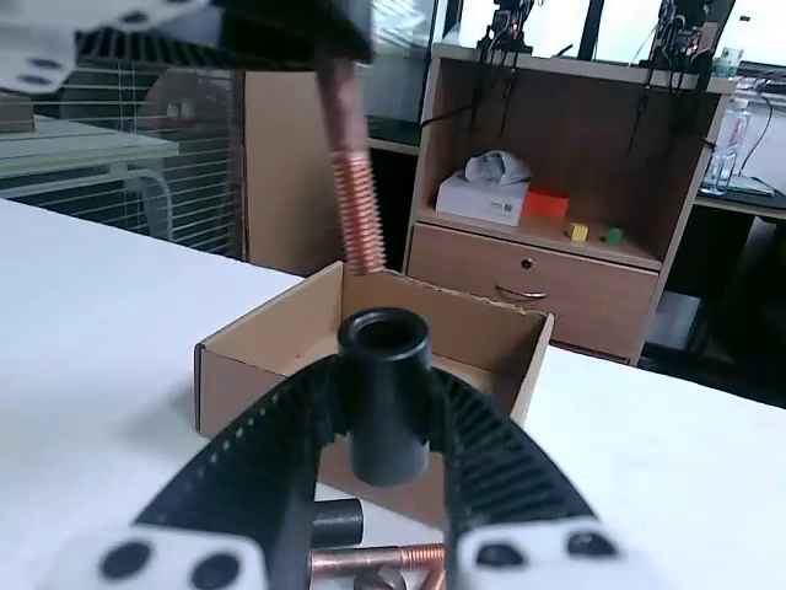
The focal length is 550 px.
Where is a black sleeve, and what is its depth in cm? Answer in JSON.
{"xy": [387, 375], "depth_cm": 11.8}
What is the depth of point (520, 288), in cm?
117.1
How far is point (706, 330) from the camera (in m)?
1.738
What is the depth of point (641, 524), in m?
0.272
